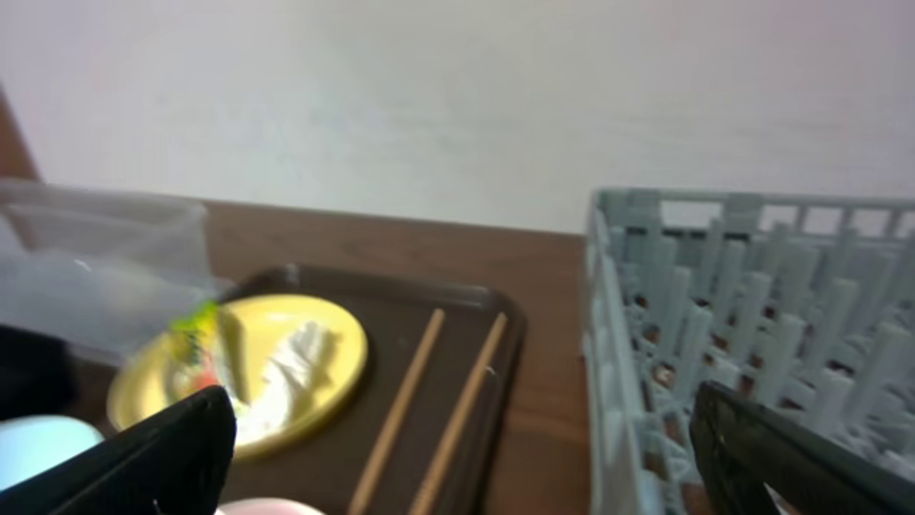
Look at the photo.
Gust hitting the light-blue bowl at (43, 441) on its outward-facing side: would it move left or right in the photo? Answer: Right.
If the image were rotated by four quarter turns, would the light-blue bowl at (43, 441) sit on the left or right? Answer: Left.
